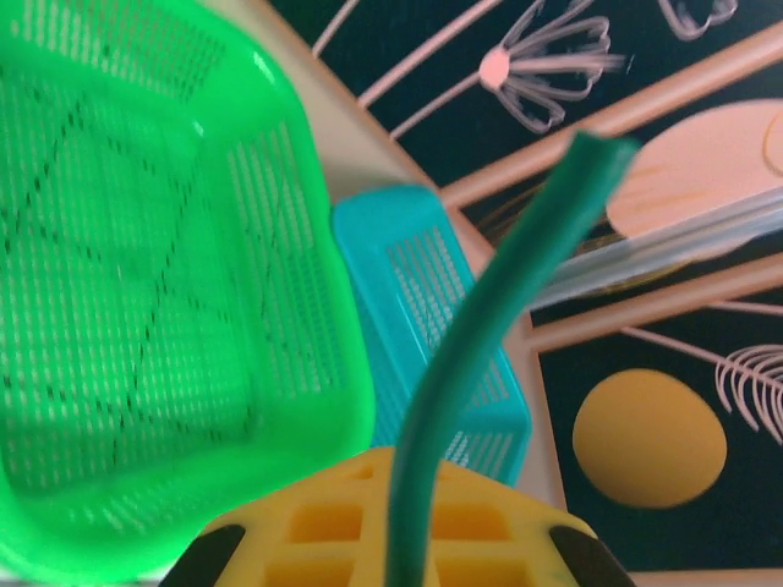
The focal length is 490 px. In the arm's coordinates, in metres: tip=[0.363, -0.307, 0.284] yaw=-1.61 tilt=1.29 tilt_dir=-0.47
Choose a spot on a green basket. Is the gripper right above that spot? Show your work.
Green basket: pixel (321, 270)
Where the gripper would land: left of the picture
Error right in the picture ≈ 0.153 m
Error up in the picture ≈ 0.224 m
Picture right, in the arm's axes = (cos(yaw), sin(yaw)) = (cos(-1.61), sin(-1.61)) = (-0.039, -0.999)
Picture up, in the arm's axes = (-sin(yaw), cos(yaw)) = (0.999, -0.039)
Move = error right · picture right + error up · picture up = 0.153 · (-0.039, -0.999) + 0.224 · (0.999, -0.039) = (0.218, -0.162) m
Goal = tip + move = (0.363, -0.307) + (0.218, -0.162) = (0.581, -0.469) m
Distance to move = √(0.218² + (-0.162)²) = 0.272 m
Lined up (within 0.02 m)? 0.272 ≥ 0.02, so no
